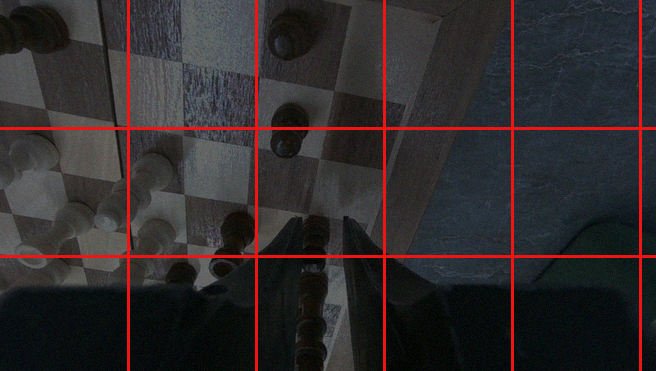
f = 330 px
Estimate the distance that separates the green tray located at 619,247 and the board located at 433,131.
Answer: approx 128mm
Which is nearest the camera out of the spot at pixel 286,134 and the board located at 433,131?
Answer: The spot at pixel 286,134.
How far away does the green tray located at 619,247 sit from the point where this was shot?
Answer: Close to 175mm.
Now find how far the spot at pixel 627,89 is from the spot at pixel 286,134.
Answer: Approximately 162mm.
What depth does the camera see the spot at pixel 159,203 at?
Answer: I'd say 161mm.
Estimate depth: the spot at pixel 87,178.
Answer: Close to 155mm.
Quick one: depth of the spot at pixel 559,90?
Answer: Close to 155mm.
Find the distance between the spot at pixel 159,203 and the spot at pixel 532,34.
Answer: That's roughly 187mm.
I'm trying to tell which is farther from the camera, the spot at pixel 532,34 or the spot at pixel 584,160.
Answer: The spot at pixel 584,160, I'd say.
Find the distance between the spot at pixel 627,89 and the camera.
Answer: Roughly 154mm from the viewpoint.
